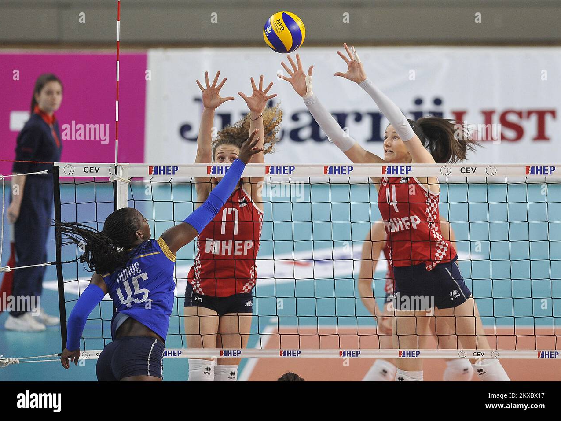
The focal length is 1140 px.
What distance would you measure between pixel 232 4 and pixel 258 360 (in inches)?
449

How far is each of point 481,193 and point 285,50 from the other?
1186 centimetres

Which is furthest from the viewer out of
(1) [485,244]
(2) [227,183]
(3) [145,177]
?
(1) [485,244]

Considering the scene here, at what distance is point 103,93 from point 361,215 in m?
4.89

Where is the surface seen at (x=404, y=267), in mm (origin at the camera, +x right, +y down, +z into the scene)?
(836, 385, 7691)

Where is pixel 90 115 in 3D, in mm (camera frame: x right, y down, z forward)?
(-3245, -1623, 19469)

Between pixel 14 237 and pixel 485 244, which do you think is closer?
pixel 14 237

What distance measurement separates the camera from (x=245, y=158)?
618 cm

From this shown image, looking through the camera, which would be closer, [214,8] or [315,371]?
[315,371]

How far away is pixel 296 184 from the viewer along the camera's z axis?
1962cm

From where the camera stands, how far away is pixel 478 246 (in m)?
16.5

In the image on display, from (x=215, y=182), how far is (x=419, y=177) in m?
1.42

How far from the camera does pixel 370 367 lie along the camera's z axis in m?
10.2

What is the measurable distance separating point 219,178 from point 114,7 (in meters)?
13.9

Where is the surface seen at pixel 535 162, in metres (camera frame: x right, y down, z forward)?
(4.08, -0.77, 18.23)

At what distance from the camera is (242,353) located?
7117 millimetres

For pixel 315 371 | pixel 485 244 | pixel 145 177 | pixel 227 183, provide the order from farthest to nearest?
pixel 485 244 > pixel 315 371 > pixel 145 177 > pixel 227 183

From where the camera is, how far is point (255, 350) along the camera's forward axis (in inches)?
283

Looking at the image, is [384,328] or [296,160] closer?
[384,328]

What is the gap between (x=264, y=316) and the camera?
12.5 metres

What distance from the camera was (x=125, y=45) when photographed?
20.3 metres

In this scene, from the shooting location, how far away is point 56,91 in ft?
43.2

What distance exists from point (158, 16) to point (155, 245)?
15.3m
